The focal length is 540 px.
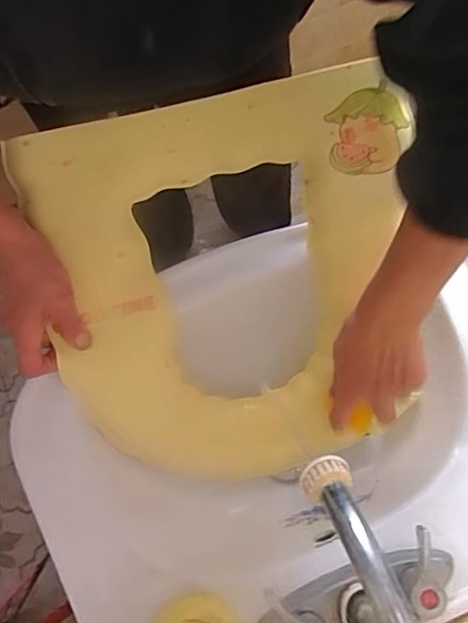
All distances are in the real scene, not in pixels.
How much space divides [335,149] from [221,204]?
25.26 inches

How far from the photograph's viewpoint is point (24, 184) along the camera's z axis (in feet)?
1.479

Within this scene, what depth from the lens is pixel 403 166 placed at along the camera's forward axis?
38.9cm

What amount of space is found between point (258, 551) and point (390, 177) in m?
0.395

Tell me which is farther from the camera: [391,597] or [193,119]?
[193,119]

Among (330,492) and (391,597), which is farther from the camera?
(330,492)

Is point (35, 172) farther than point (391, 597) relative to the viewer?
Yes

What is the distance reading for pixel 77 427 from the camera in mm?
537

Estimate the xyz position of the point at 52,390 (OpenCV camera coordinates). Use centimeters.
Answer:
(-17.8, 7.7, 53.1)

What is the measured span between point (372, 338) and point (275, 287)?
255mm

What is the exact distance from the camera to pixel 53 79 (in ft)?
1.019

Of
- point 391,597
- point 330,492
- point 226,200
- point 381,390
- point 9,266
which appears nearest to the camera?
point 391,597

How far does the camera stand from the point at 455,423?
0.530m

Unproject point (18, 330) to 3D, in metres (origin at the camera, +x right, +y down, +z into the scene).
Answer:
(-0.184, 0.016, 0.459)

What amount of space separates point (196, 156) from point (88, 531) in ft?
1.191

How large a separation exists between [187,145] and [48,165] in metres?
0.122

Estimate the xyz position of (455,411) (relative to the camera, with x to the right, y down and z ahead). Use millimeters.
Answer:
(213, 96, 531)

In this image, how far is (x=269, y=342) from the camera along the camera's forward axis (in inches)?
28.41

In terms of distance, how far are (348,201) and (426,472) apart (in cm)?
27.6

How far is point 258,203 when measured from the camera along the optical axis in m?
1.106

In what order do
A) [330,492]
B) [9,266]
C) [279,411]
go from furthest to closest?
1. [279,411]
2. [9,266]
3. [330,492]

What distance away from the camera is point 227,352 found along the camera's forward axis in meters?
0.734

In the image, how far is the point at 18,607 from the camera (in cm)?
112.4
